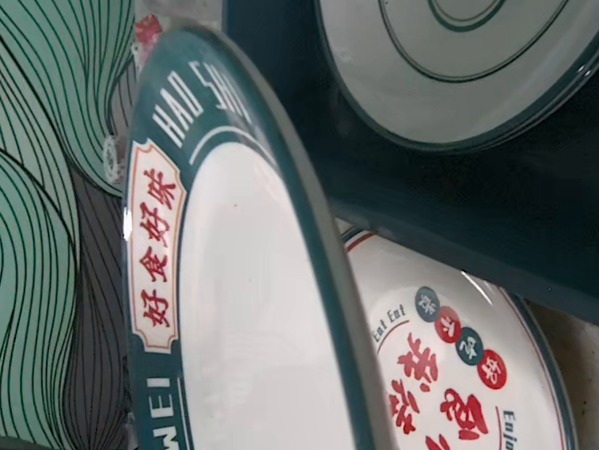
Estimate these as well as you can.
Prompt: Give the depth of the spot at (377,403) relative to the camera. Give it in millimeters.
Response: approx. 72 millimeters

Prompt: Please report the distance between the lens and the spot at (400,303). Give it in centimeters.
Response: approx. 30.0 centimeters

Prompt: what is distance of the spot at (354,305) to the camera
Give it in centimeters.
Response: approx. 7.5 centimeters

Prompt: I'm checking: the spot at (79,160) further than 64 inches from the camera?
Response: no

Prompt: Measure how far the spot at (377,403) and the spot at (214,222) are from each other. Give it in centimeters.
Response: approx. 10.6 centimeters

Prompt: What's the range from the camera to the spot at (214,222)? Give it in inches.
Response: approx. 6.7 inches

